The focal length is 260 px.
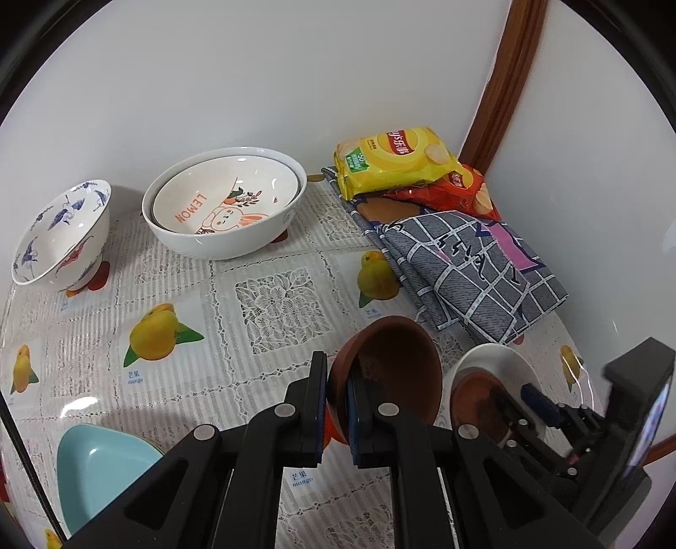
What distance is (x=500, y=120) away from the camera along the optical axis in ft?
1.267

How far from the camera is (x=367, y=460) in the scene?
6.4 centimetres

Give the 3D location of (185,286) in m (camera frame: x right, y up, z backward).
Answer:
(-0.160, 0.008, -0.248)

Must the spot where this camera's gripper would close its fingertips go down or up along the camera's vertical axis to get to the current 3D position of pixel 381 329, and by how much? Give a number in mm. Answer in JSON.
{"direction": "up", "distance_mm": 18}

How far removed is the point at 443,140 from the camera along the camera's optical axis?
461 mm

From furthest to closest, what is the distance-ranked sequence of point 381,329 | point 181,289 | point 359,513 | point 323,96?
point 323,96 → point 181,289 → point 359,513 → point 381,329

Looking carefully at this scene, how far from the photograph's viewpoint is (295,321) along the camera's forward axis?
0.814 ft

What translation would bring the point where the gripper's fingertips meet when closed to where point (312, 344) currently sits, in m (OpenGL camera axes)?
(-0.019, -0.012, -0.105)

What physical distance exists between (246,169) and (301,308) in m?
0.218

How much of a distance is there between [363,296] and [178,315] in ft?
0.631

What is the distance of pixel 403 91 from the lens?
339 mm

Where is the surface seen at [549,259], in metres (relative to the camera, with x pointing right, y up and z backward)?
(0.460, 0.075, -0.409)

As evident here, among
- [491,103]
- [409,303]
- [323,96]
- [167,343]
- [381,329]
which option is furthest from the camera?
[491,103]

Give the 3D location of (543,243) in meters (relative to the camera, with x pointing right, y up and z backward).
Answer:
(0.449, 0.108, -0.416)

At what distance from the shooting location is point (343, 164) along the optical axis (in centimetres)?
33.9

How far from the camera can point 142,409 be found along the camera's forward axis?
0.551ft

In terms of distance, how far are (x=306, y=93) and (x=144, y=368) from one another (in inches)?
15.78

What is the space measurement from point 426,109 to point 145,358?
57.6cm

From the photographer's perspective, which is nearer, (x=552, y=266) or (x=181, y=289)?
(x=181, y=289)

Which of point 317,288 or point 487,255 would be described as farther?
point 487,255

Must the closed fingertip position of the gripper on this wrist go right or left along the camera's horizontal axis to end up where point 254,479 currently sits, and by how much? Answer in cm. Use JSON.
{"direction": "left", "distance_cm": 1.8}

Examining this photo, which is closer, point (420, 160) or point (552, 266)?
point (420, 160)

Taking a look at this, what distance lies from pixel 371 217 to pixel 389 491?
321 mm

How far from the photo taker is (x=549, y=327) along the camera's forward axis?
302 millimetres

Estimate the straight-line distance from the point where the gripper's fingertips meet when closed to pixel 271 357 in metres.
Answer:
0.109

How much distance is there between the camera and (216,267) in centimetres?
26.8

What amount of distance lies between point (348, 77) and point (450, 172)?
0.698 feet
